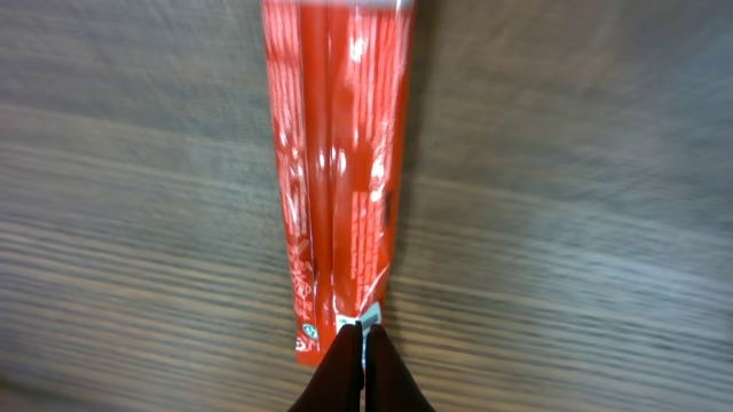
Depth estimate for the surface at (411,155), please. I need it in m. 0.092
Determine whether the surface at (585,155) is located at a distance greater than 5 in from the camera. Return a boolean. False
